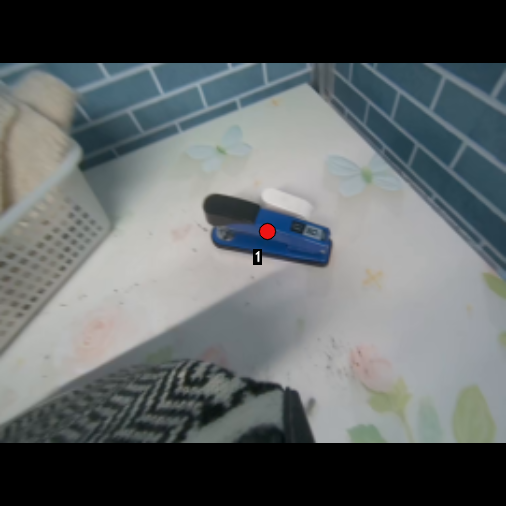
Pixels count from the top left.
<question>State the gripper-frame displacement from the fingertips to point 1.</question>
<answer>left: 1.2 centimetres, up: 1.1 centimetres, forward: 17.9 centimetres</answer>
